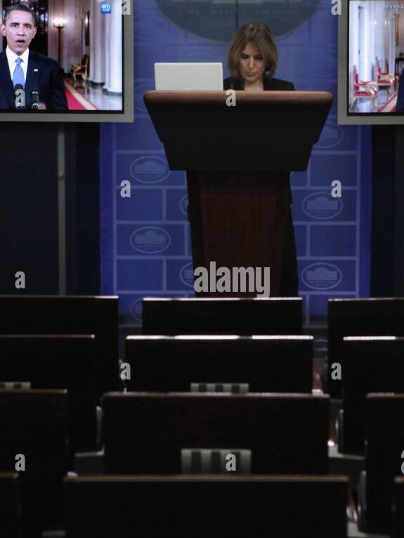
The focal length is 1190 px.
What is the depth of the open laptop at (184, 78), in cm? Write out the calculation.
Edge pixels: (154, 77), (223, 77)
True size ≈ 25.9 cm
Size in the image = 223 - 154 = 69 px
Depth = focal length · true size / size in the image = 1190 · 25.9 / 69 = 446.7 cm
